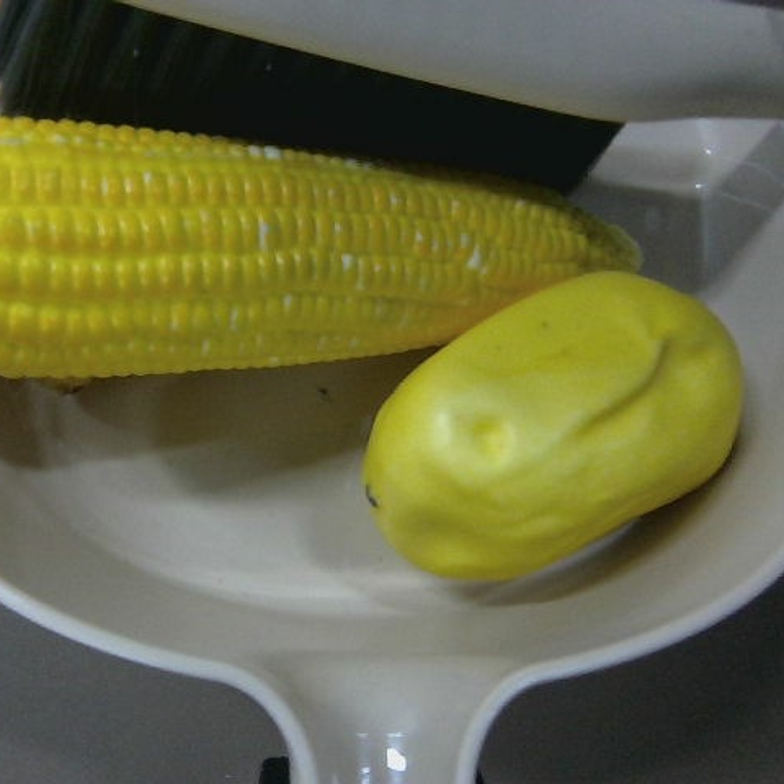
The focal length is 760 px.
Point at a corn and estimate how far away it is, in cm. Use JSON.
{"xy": [64, 249], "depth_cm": 14.1}
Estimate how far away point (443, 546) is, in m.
0.160
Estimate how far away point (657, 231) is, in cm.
22.7
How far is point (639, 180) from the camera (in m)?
0.230
